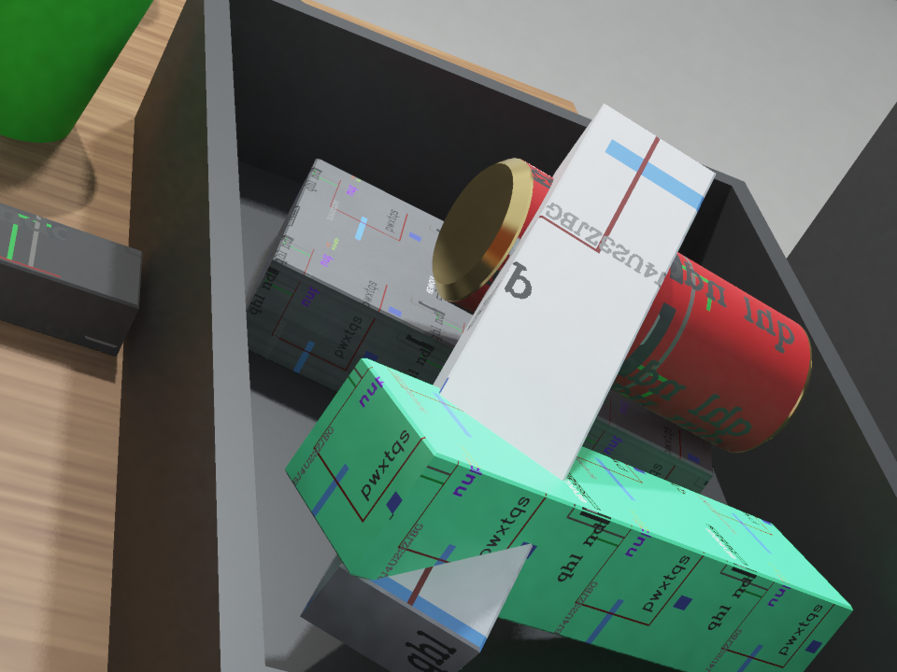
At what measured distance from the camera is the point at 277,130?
2.237 ft

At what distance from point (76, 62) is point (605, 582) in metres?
0.29

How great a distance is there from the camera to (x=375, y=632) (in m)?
0.44

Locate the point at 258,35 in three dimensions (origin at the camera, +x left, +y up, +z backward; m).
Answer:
(0.076, 0.120, -0.656)

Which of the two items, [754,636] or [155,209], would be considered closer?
[754,636]

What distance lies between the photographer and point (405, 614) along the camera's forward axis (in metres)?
0.43

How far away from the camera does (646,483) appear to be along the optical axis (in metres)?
0.51

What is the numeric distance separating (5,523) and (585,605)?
16.5 cm

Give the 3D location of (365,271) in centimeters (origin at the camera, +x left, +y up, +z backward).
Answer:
(2.9, 2.3, -58.2)

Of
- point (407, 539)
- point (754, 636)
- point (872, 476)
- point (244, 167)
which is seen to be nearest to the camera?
point (407, 539)

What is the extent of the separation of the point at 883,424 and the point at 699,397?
15.36 inches

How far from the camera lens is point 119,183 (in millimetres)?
634

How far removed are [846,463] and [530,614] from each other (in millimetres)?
181

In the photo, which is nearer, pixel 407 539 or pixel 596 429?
pixel 407 539

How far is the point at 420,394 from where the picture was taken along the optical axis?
0.45 m

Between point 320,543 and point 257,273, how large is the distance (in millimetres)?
145

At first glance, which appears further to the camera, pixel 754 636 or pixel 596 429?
pixel 596 429

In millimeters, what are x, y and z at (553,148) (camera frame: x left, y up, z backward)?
(-45, 80, -704)

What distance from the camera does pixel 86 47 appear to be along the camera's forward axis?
602 millimetres

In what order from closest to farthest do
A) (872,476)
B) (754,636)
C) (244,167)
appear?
(754,636) → (872,476) → (244,167)

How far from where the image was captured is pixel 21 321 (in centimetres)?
53.2

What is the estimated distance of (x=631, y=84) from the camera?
3.05 meters

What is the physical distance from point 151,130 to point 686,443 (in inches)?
9.29
